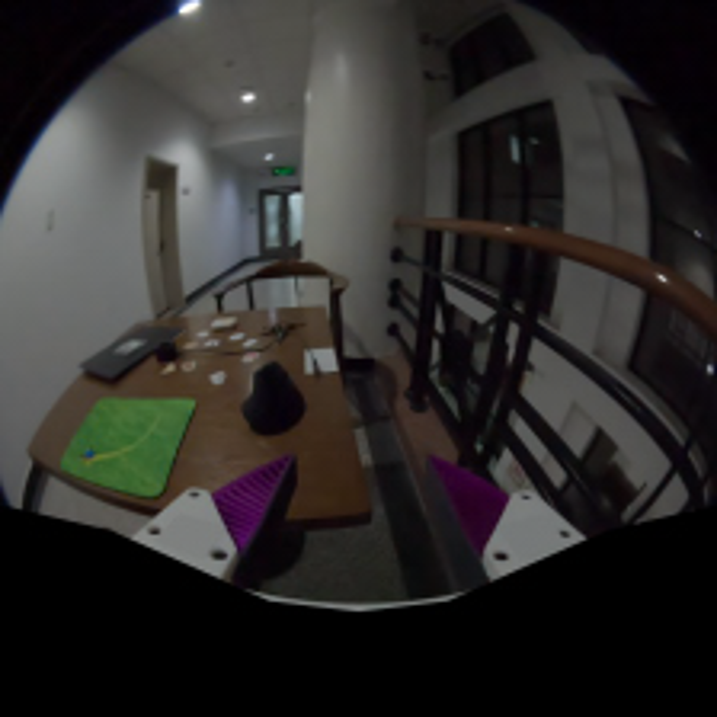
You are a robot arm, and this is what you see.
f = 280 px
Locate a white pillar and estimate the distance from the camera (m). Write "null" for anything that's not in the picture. (360, 161), 1.30 metres
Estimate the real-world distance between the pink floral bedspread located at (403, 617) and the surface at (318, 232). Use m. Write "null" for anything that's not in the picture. null
